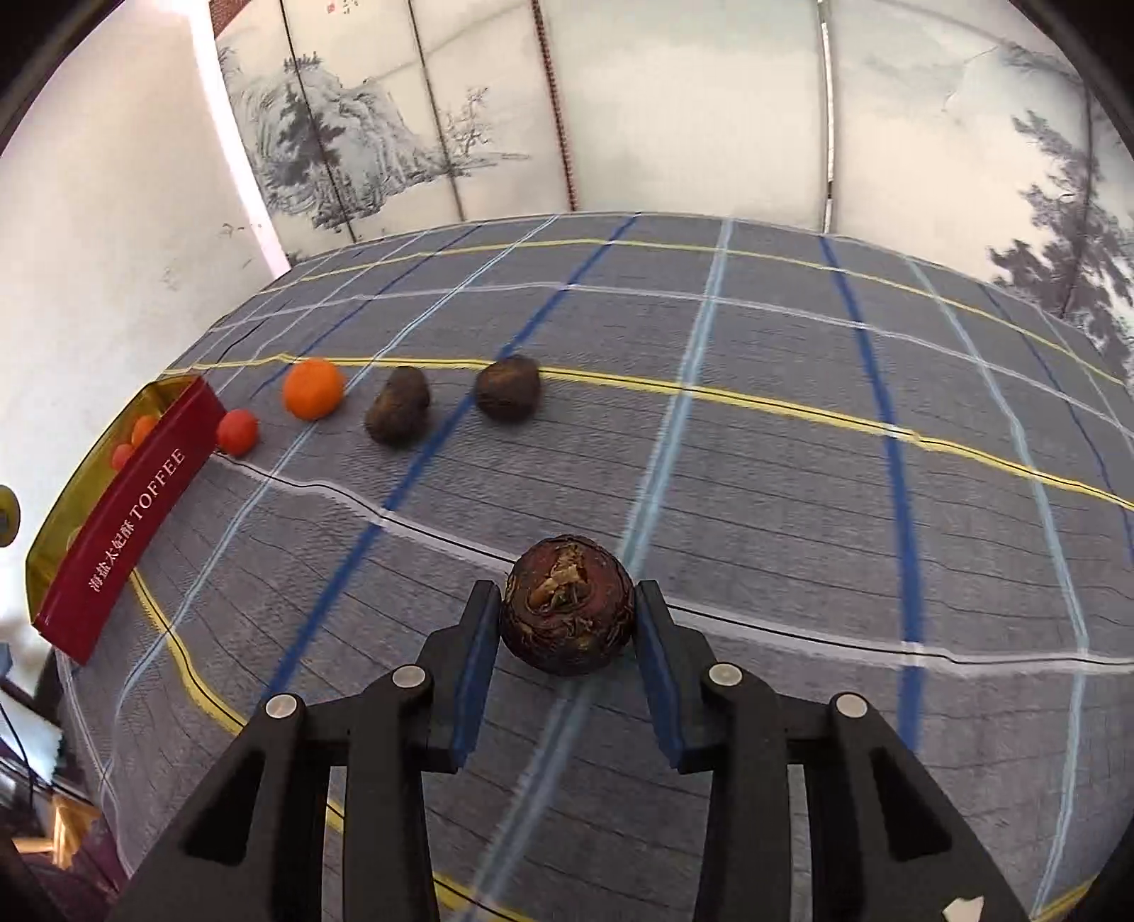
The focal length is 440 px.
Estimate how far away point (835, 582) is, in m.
0.12
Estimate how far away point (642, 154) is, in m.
0.62
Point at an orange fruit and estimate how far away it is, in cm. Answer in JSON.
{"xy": [312, 385], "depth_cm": 22.1}
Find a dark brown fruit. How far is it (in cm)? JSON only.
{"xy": [568, 593], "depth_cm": 10.4}
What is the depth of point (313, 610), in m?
0.15
